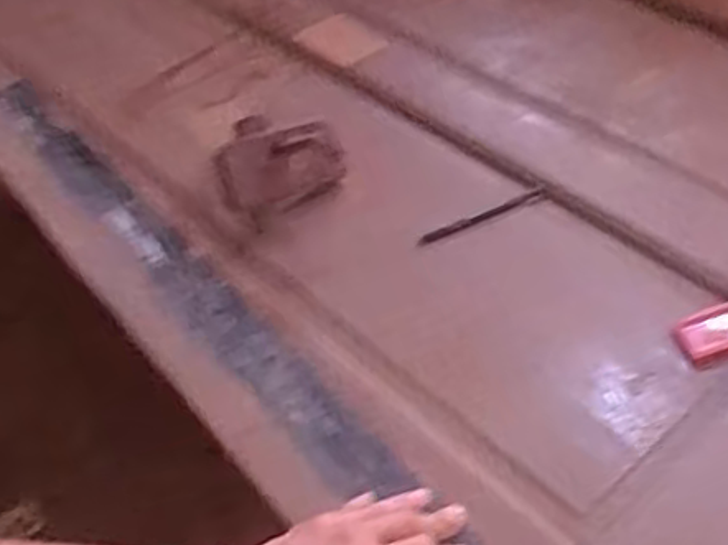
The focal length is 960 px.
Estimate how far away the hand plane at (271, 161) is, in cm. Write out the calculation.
Endpoints: (212, 167), (346, 167)
Actual size ≈ 13.1 cm
Apparent size = 346 - 212 = 134 px
Distance = focal length × actual size / apparent size = 960 × 13.1 / 134 = 93.9 cm
